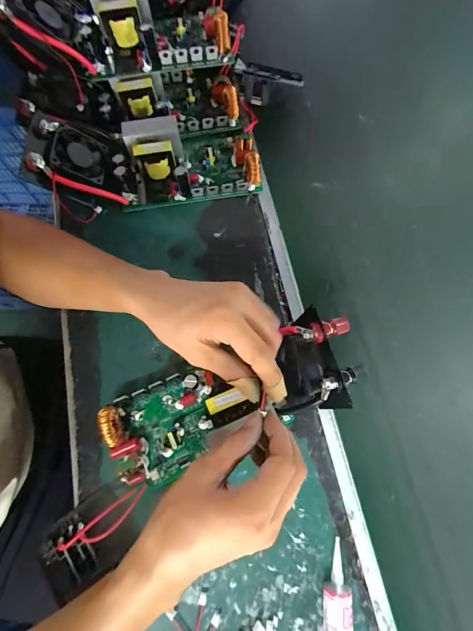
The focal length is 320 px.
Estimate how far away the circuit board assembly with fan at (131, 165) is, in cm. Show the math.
Opposite edges: (25, 155), (265, 179)
Real span ≈ 32.0 cm
Span in pixels = √((265 − 25)² + (179 − 155)²) = 241 px
Distance from the camera = focal length × real span / span in pixels = 320 × 32.0 / 241 = 42.5 cm
